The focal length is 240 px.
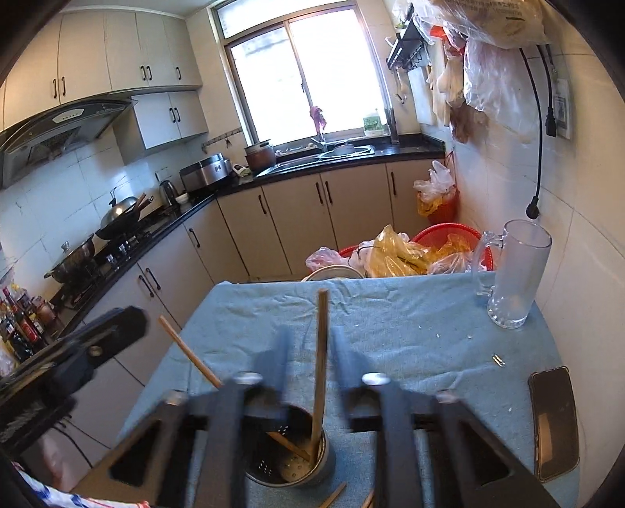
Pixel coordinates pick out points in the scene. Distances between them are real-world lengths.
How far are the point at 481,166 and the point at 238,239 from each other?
4.925 feet

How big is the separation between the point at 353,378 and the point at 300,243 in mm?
1485

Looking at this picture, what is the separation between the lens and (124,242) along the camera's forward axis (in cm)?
98.3

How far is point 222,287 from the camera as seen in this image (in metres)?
0.559

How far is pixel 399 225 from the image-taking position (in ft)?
4.292

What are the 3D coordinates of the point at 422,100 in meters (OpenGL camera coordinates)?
(0.660, 0.976, -1.009)

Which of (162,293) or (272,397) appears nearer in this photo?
(272,397)

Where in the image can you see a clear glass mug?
[516,274]

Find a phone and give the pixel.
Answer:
[553,422]

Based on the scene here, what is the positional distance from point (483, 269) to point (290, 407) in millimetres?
638

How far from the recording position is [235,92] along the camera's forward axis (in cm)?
149.6

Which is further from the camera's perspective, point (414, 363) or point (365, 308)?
point (365, 308)

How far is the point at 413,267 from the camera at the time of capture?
70.4 cm

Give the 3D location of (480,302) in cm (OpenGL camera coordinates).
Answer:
(29.4, -5.5, -33.0)

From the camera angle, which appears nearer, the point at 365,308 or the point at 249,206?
the point at 365,308

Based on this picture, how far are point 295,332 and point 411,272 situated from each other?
448mm

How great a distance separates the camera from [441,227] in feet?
2.418

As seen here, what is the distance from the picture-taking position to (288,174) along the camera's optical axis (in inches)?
50.46

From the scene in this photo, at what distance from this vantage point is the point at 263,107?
5.278 feet
